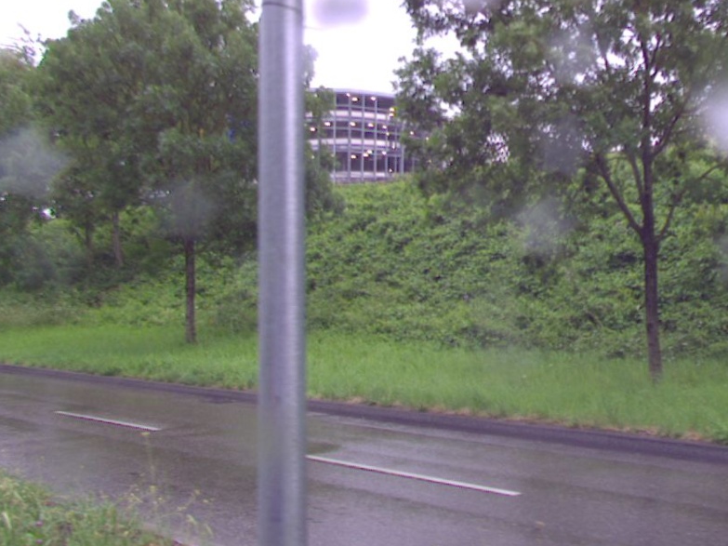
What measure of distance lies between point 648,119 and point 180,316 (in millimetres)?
21463

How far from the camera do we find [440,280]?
27.7m

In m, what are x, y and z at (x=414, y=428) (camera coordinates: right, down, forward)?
(0.73, 2.11, 12.98)

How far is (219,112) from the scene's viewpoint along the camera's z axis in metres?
28.6

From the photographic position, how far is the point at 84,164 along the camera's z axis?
25.3m

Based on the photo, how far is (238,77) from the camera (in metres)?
23.8

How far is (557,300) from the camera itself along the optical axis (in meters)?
22.4

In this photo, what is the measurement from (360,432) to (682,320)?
8263mm

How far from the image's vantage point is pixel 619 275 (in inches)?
879

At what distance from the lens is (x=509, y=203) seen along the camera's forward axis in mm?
13347

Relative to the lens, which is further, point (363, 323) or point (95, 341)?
point (95, 341)

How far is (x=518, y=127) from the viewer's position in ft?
39.7

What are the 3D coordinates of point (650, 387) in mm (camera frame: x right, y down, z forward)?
(4081, 1597, 12808)

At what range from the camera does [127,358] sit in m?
23.2

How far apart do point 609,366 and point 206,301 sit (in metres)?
21.2

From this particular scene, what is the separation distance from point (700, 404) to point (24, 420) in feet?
30.5

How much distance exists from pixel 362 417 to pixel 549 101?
213 inches

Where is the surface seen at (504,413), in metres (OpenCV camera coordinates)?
(1.86, 1.81, 12.13)

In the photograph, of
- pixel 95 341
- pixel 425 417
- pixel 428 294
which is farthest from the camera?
pixel 95 341

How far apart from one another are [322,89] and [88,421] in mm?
13822

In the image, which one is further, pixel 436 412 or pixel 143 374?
pixel 143 374

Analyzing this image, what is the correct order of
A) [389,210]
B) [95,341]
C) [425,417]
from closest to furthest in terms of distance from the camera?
[425,417]
[95,341]
[389,210]

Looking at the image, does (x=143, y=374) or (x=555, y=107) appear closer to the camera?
(x=555, y=107)
